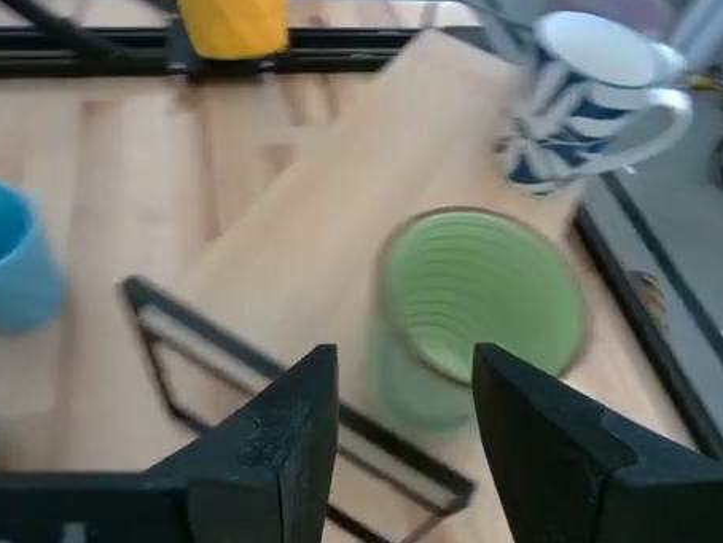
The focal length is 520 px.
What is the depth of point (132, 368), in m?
0.429
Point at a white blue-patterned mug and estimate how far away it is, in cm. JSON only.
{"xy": [597, 70], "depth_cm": 31.4}
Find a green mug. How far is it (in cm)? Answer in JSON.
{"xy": [478, 284], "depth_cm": 25.4}
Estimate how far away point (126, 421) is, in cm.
40.4
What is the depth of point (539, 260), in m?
0.229
